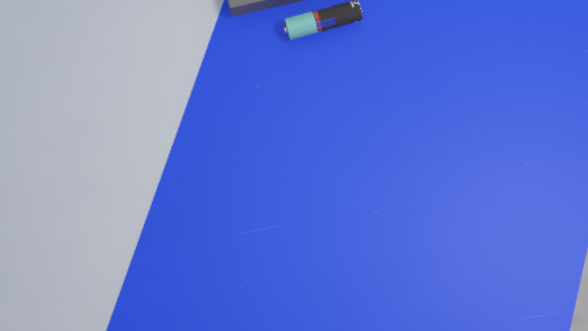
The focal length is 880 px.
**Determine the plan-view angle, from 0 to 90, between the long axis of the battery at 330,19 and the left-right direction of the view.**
~16°

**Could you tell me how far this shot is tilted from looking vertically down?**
~13°

